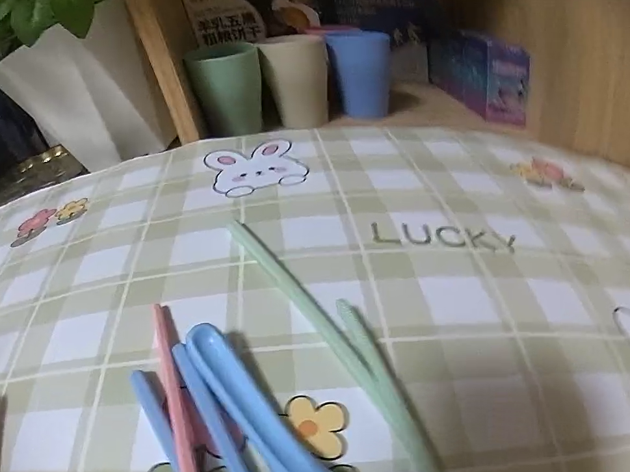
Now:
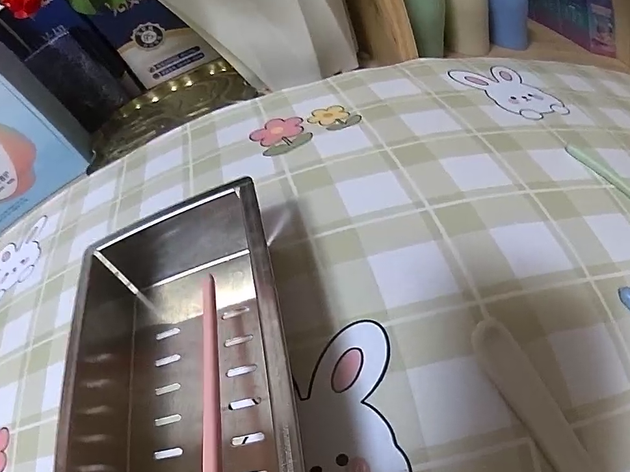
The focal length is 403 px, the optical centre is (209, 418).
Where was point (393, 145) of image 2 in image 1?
[74, 241]
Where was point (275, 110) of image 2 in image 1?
[54, 198]
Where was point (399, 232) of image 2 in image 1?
[9, 322]
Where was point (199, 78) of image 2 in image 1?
hidden
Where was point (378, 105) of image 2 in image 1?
[107, 198]
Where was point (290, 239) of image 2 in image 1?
out of view
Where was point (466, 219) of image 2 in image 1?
[53, 311]
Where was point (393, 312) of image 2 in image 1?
out of view
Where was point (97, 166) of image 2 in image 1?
out of view
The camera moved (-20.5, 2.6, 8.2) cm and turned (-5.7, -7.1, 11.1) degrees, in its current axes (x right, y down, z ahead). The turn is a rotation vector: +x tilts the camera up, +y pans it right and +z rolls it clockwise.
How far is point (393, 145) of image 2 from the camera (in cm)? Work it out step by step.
Same point in image 1: (74, 241)
Lens distortion: too large to triangulate
Depth ~ 18.2 cm
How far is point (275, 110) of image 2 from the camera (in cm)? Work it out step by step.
Same point in image 1: (54, 198)
Lens distortion: too large to triangulate
Depth ~ 24.4 cm
